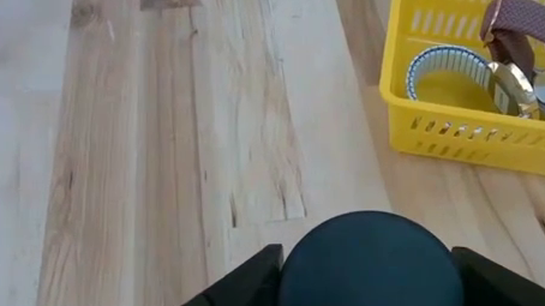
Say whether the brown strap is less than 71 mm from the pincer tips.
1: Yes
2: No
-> 2
